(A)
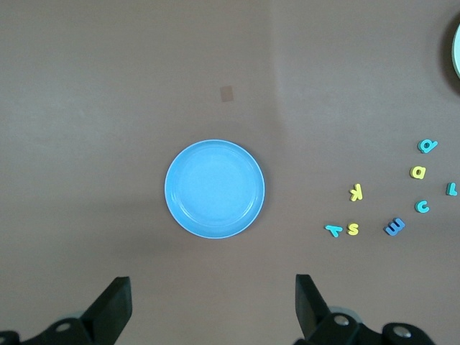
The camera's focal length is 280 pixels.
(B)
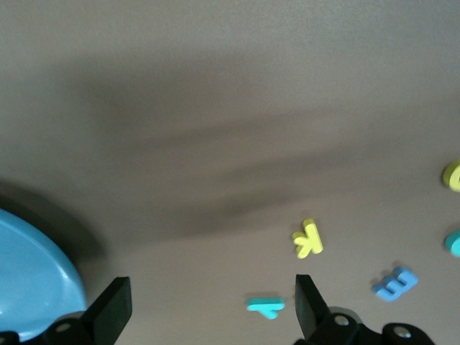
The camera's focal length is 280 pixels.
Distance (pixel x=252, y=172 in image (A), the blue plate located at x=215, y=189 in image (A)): 84 mm
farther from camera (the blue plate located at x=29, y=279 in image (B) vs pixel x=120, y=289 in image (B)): the blue plate located at x=29, y=279 in image (B)
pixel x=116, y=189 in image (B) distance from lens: 214 mm
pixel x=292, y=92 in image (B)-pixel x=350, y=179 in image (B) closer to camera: pixel x=292, y=92 in image (B)
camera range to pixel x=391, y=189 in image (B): 223 mm
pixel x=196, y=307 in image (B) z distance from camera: 277 mm
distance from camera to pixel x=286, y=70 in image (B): 180 mm
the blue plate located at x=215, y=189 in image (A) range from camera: 567 mm
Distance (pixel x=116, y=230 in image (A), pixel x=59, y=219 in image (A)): 125 mm
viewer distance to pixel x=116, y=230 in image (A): 588 mm
